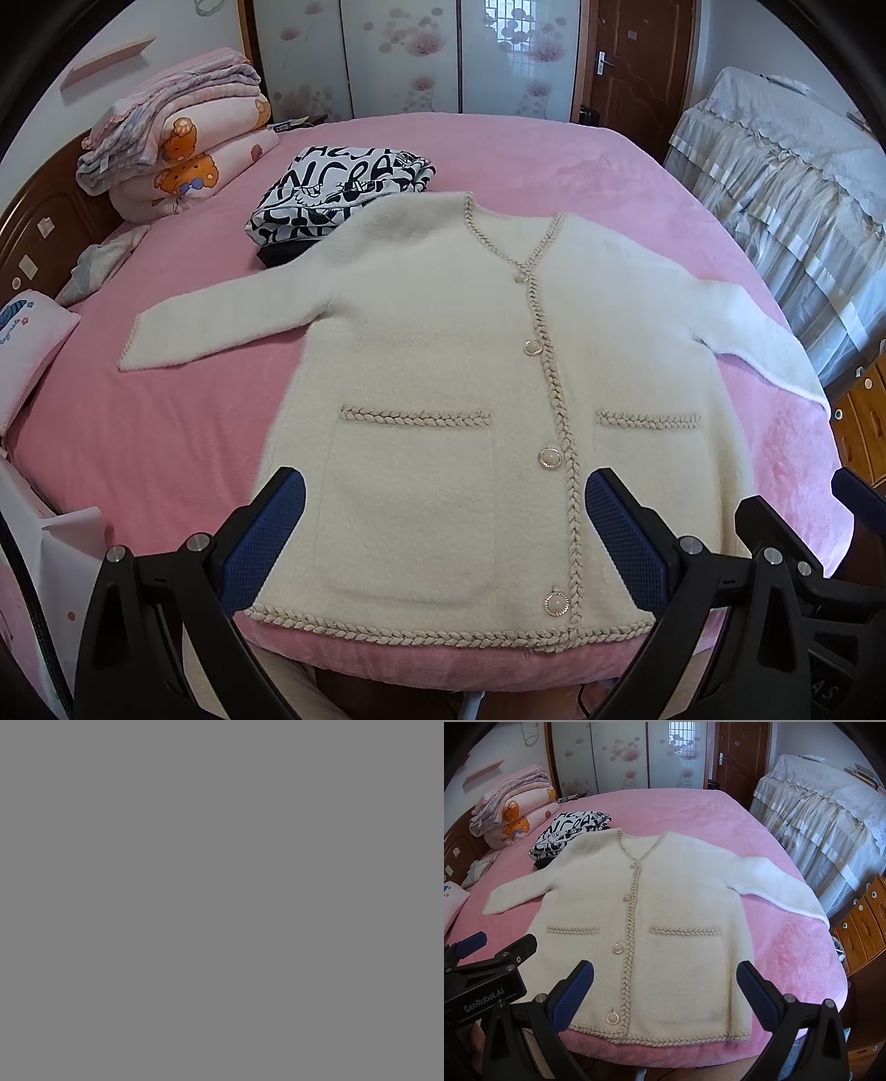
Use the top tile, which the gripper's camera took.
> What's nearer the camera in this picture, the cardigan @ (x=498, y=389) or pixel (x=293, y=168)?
the cardigan @ (x=498, y=389)
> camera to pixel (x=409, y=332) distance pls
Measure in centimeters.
39 cm
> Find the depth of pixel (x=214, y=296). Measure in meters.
0.47 m
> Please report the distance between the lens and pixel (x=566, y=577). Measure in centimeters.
23 cm
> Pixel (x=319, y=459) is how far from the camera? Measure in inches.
12 in
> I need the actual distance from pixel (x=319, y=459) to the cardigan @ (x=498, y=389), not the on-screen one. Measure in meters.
0.19 m
